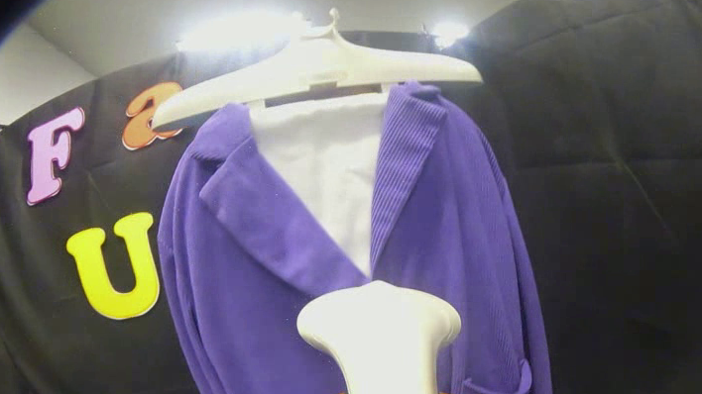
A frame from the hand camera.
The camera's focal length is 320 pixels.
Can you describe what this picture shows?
A purple corduroy jacket over a white garment hangs on a white hanger in front of a black cloth backdrop with colorful letters on the left, and a pale rounded object is in the foreground.
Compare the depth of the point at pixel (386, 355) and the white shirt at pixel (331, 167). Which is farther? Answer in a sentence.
Between the point at pixel (386, 355) and the white shirt at pixel (331, 167), the object deeper in the scene is the white shirt.
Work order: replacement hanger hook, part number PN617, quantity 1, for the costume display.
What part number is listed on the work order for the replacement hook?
PN617
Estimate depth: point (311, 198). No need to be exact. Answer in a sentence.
Judging by eye, point (311, 198) is 29 cm from the camera.
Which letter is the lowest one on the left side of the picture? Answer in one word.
U
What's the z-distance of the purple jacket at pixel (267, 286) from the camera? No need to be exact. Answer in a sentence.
The purple jacket at pixel (267, 286) appears at a camera distance of 26 cm.
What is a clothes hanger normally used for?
It is used to hang up clothes so they keep their shape and don't crease.
